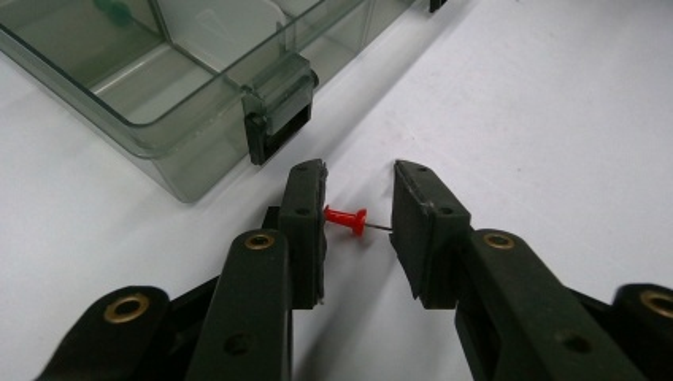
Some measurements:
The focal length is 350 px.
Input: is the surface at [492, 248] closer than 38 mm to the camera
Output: No.
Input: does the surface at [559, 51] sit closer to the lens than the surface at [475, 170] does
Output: No.
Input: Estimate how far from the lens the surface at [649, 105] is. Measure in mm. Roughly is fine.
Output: Approximately 160 mm.
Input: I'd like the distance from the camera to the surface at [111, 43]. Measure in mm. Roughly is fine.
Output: Approximately 135 mm.
